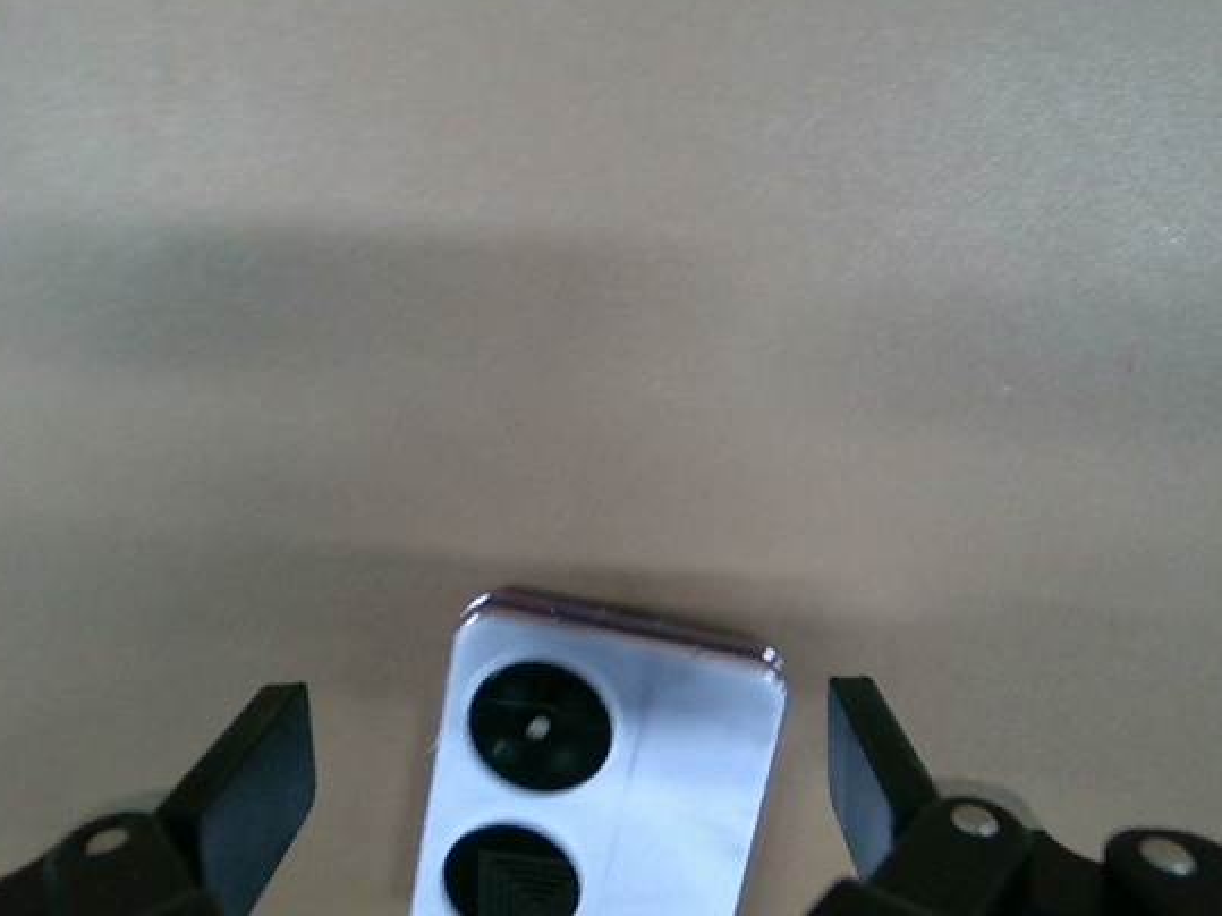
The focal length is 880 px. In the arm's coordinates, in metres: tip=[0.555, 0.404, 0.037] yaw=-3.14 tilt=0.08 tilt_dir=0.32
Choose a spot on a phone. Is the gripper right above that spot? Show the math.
Phone: at (611, 733)
Going straight down, the gripper lands at: (585, 643)
Error right in the image ≈ 0.005 m
Error up in the image ≈ -0.019 m
Image right, in the arm's axes = (cos(yaw), sin(yaw)) = (cos(-3.14), sin(-3.14)) = (-1.000, -0.002)
Image up, in the arm's axes = (-sin(yaw), cos(yaw)) = (0.002, -1.000)
Move = error right · image right + error up · image up = 0.005 · (-1.000, -0.002) + (-0.019) · (0.002, -1.000) = (-0.005, 0.019) m
Target = tip + move = (0.555, 0.404) + (-0.005, 0.019) = (0.550, 0.423) m
Length of the move = √((-0.005)² + 0.019²) = 0.01965 m
Lined up (within 0.02 m)? 0.01965 < 0.02, so yes
